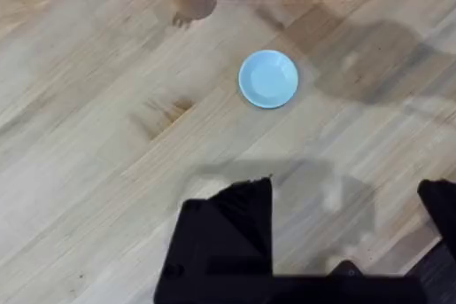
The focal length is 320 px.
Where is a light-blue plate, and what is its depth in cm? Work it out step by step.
Position in the image: (268, 79)
Edges: (237, 79), (297, 79)
Span in the image = 297 − 237 = 60 px
Real span ≈ 8.0 cm
Depth = focal length × real span ÷ span in the image = 320 × 8.0 ÷ 60 = 42.7 cm
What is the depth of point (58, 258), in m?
0.405
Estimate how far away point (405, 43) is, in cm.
45.7
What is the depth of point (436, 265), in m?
1.227
